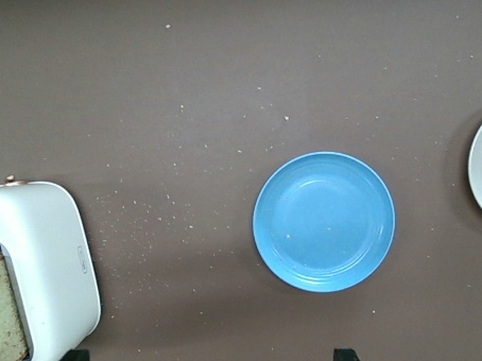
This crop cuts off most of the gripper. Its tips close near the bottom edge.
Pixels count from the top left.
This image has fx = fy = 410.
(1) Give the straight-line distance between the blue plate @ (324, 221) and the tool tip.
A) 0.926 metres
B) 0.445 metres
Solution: B) 0.445 metres
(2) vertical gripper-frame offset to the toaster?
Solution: 0.018 metres up
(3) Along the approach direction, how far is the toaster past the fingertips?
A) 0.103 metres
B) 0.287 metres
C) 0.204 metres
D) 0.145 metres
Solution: B) 0.287 metres
